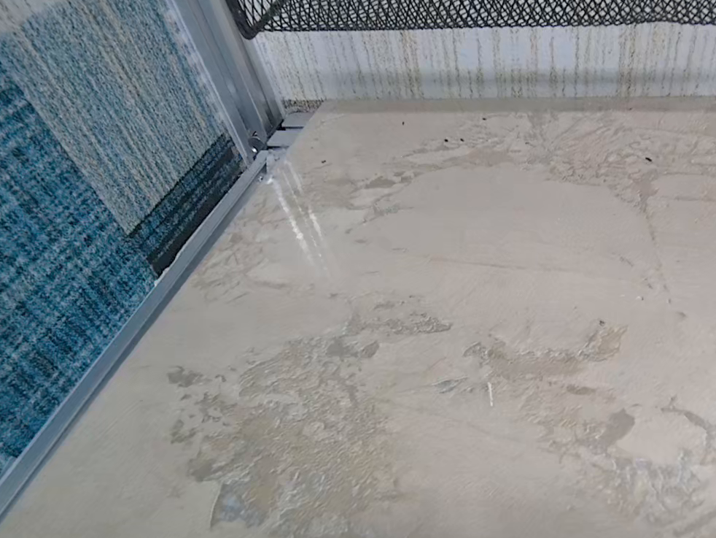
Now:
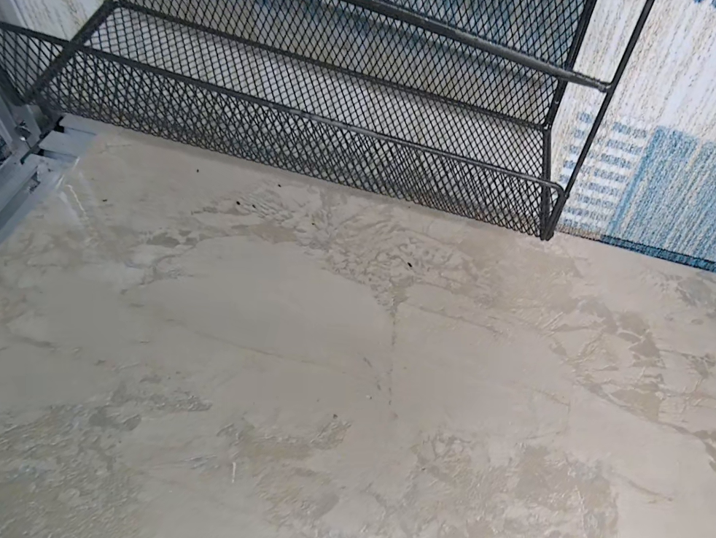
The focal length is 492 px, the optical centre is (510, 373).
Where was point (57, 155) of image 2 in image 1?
[281, 147]
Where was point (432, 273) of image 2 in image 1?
[680, 163]
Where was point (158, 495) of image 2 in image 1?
[409, 424]
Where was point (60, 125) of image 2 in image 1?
[283, 126]
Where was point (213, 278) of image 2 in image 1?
[435, 206]
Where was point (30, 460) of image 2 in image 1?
[273, 394]
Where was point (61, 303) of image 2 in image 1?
[294, 248]
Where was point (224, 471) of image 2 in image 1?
[480, 394]
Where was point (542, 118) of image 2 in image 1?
out of view
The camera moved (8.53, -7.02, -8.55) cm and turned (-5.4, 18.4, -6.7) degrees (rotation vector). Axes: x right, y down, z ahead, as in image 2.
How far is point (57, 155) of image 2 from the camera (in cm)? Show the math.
Match in image 1: (281, 147)
Lens distortion: small, but non-square pixels can throw off triangulation
Estimated depth ≈ 37.8 cm
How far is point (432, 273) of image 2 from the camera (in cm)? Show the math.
Match in image 1: (680, 163)
Lens distortion: small, but non-square pixels can throw off triangulation
Estimated depth ≈ 40.4 cm
